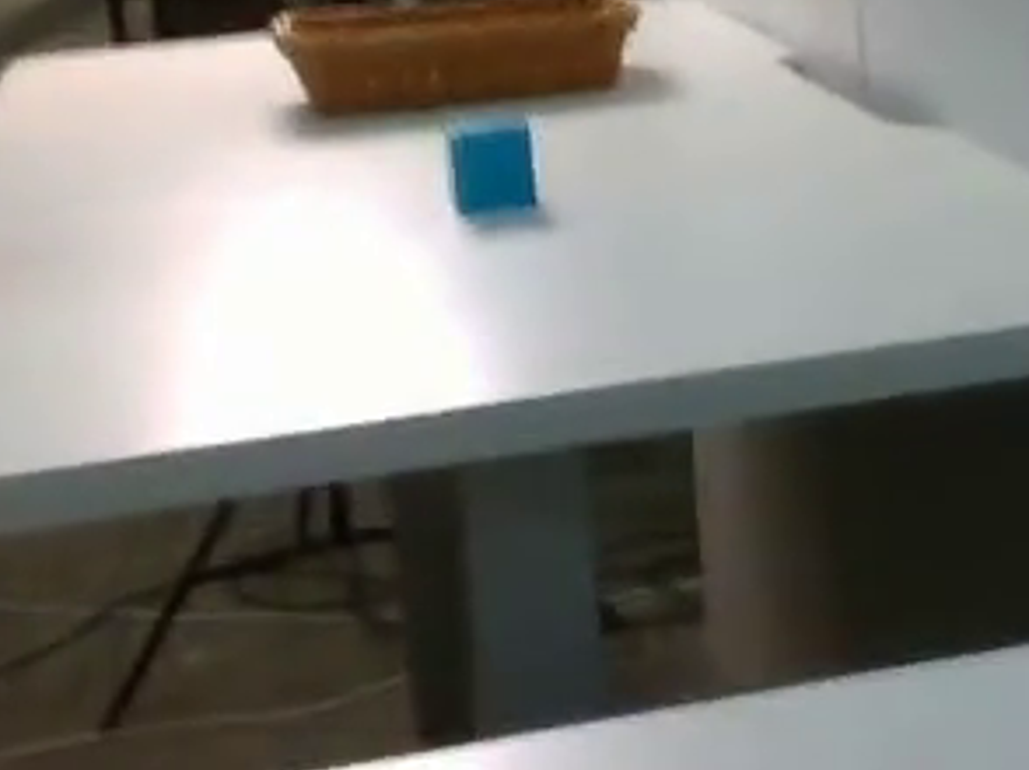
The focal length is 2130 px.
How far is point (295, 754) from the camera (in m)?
2.165
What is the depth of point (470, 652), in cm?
105.1
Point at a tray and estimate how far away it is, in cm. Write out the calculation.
Position in the image: (526, 43)
Edges: (290, 64), (629, 37)
Size in the image = √((629 − 290)² + (64 − 37)²) = 340 px
Physical size ≈ 27.8 cm
Distance from the camera = focal length × physical size ÷ size in the image = 2130 × 27.8 ÷ 340 = 174.2 cm
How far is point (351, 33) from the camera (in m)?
1.765
